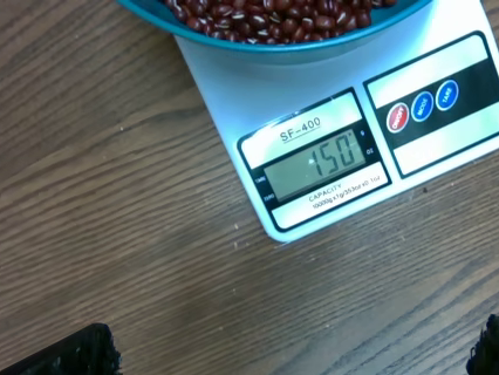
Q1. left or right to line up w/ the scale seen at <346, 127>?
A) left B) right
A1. B) right

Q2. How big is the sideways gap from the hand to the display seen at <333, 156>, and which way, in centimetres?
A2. 1.7 cm to the right.

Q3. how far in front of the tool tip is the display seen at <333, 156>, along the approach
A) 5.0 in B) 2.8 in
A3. A) 5.0 in

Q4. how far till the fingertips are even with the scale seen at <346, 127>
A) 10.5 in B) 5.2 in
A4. B) 5.2 in

